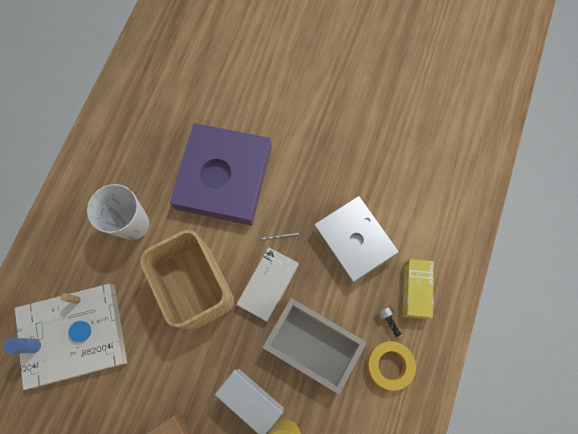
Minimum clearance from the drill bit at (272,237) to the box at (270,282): 13 mm
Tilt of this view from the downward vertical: 16 degrees
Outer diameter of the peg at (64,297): 9 mm
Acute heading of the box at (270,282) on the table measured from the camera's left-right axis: 62 degrees
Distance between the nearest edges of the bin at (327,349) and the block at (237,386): 37 mm
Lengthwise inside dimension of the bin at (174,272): 89 mm
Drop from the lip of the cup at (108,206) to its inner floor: 72 mm
